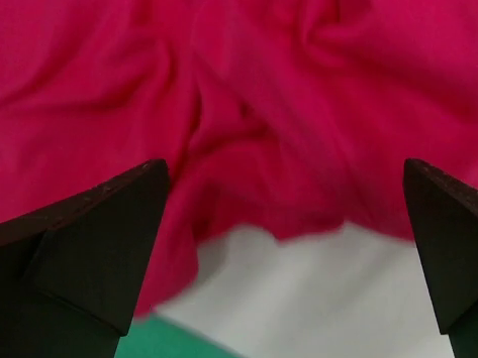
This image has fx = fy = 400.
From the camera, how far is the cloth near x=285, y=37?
16.5 centimeters.

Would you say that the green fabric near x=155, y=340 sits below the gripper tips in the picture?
Yes.

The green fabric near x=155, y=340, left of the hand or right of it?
left

